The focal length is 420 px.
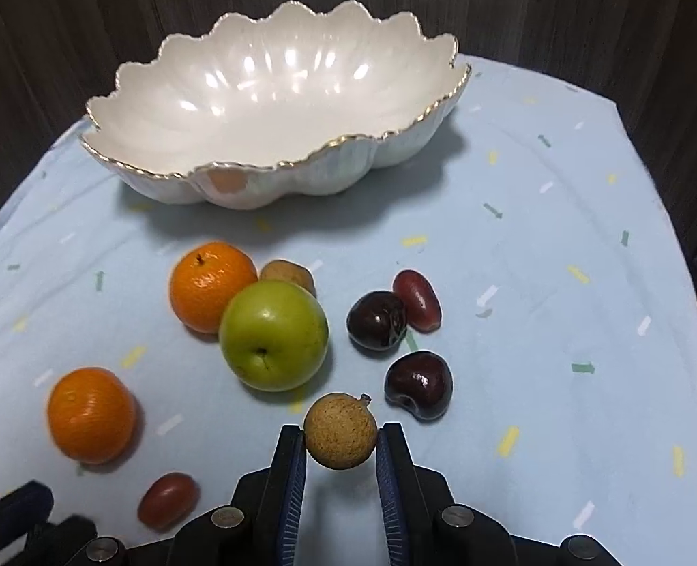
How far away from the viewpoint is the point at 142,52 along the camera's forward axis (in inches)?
23.17

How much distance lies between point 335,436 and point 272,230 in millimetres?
168

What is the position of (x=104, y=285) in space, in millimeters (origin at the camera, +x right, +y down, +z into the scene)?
(-152, -2, 232)

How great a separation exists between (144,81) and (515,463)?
392 millimetres

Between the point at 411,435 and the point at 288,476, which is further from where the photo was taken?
the point at 411,435

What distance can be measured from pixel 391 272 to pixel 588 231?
0.135m

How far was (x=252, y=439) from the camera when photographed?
6.78 inches

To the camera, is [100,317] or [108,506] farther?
[100,317]

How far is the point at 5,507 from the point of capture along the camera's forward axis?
9.7cm

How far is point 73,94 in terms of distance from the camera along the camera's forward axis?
660 mm

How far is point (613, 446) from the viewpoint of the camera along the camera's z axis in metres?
0.156

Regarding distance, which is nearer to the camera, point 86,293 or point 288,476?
point 288,476

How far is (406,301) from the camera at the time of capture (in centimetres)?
20.3

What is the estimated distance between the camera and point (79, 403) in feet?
0.489

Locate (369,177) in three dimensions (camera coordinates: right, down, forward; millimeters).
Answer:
(14, -72, 281)

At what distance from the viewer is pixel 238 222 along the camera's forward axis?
0.259 m

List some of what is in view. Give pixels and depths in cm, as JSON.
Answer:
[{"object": "green apple", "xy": [274, 344], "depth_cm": 16.3}, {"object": "light blue cloth", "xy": [573, 335], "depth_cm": 19.5}, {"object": "white scalloped bowl", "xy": [279, 83], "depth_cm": 36.4}, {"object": "tan longan", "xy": [339, 431], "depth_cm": 10.9}]

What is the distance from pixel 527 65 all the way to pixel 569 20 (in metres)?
0.100
